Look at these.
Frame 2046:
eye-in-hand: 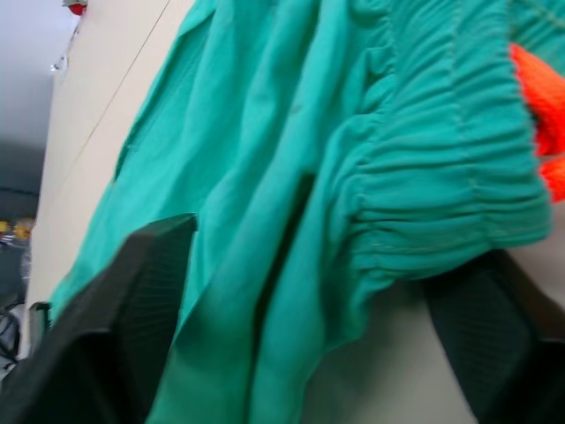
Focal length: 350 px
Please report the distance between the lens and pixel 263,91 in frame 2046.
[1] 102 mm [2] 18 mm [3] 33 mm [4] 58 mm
[1] 102 mm
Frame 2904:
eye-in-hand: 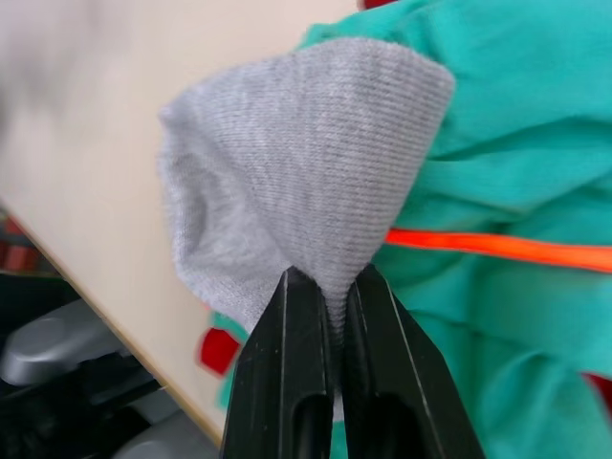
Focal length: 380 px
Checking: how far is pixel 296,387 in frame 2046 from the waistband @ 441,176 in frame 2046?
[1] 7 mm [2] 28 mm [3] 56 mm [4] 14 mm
[3] 56 mm
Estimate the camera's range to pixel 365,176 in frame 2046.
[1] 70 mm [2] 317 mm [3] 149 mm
[1] 70 mm
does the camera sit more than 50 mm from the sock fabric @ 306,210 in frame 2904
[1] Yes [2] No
[1] Yes
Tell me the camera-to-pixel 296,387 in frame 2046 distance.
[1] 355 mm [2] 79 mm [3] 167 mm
[2] 79 mm
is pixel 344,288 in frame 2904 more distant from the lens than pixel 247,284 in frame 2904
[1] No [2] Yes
[1] No
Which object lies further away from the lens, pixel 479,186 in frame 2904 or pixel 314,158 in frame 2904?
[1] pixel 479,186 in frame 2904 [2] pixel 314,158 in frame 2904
[1] pixel 479,186 in frame 2904
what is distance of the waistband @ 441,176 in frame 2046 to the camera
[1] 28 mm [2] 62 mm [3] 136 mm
[2] 62 mm
